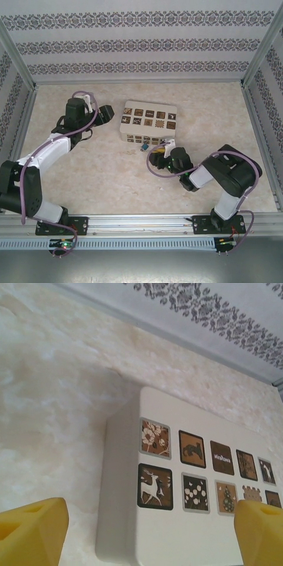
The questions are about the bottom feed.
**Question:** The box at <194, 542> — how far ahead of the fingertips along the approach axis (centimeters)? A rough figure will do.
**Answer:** 8 cm from the fingertips.

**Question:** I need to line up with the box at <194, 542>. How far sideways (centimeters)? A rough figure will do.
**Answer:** 4 cm to the right to line up with the box at <194, 542>.

